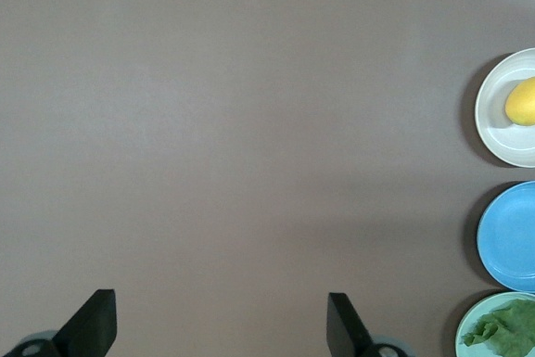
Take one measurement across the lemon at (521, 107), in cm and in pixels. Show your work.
True span ≈ 6.8 cm
Endpoints: (521, 82), (521, 124)
Span in the image = 124 − 82 = 42 px
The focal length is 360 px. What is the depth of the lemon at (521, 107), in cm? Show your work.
Depth = focal length × true span ÷ span in the image = 360 × 6.8 ÷ 42 = 58.3 cm
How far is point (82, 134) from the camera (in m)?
0.638
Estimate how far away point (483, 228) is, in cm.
62.3
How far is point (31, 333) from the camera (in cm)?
67.4
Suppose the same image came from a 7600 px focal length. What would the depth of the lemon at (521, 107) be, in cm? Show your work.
Depth = focal length × true span ÷ span in the image = 7600 × 6.8 ÷ 42 = 1230.5 cm
